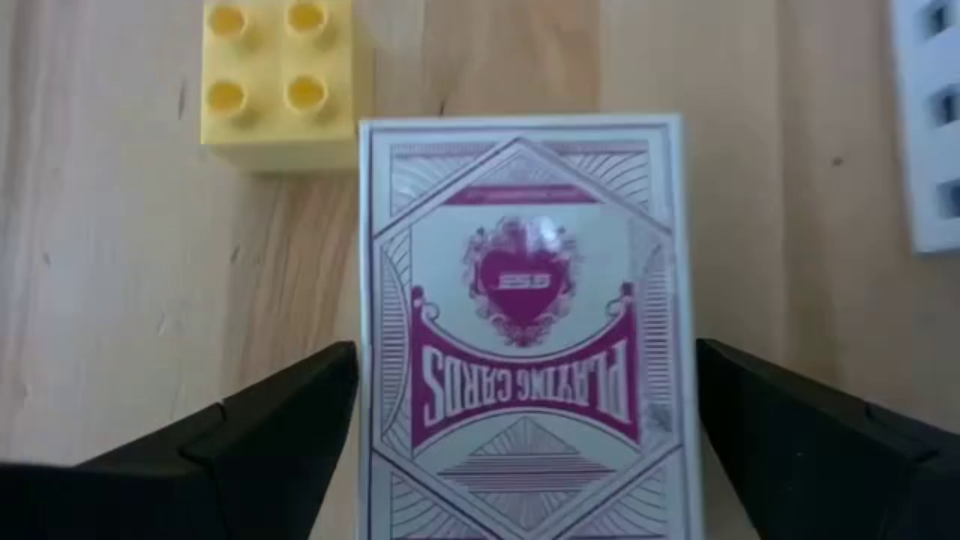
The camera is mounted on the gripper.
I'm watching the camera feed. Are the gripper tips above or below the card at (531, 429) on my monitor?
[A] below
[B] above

B

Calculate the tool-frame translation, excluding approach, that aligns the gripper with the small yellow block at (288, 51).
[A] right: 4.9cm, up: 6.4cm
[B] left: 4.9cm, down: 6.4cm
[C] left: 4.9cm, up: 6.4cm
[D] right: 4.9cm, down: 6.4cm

C

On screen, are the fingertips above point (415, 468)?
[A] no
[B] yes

B

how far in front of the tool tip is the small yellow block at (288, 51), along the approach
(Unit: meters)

0.010m

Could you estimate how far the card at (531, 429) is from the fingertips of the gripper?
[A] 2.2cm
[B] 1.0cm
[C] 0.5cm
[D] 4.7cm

A

